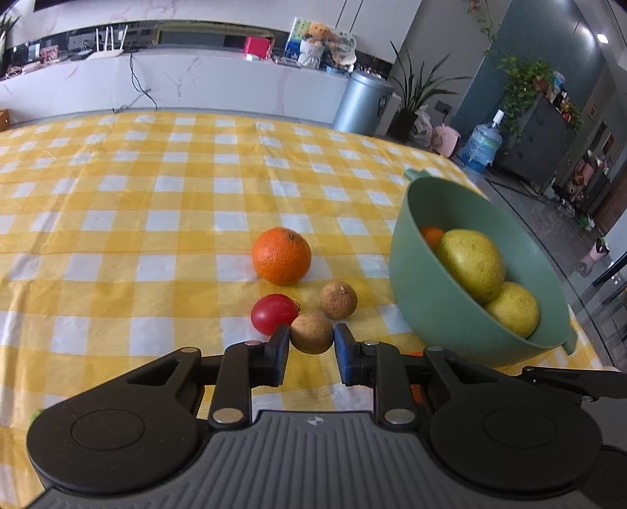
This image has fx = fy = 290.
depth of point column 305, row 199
About 313 mm.
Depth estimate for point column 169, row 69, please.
About 1129 mm.
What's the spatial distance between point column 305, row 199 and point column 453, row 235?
About 162 mm.
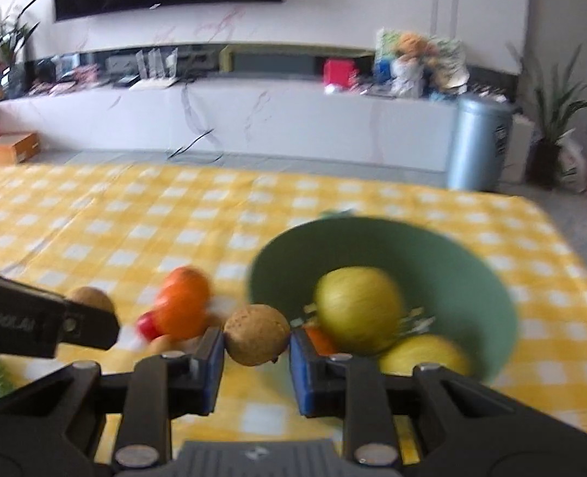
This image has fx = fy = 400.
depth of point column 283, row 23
About 1757 mm.
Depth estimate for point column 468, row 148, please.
About 1514 mm.
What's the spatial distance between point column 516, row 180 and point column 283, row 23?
About 1347 mm.
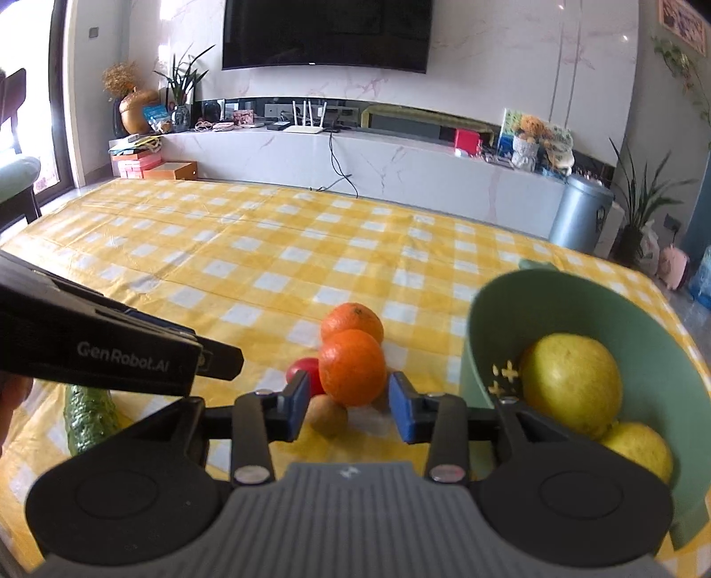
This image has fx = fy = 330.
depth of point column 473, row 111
About 1507 mm.
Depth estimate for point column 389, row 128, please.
About 1712 mm.
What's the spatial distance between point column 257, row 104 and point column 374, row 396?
About 2167 mm.
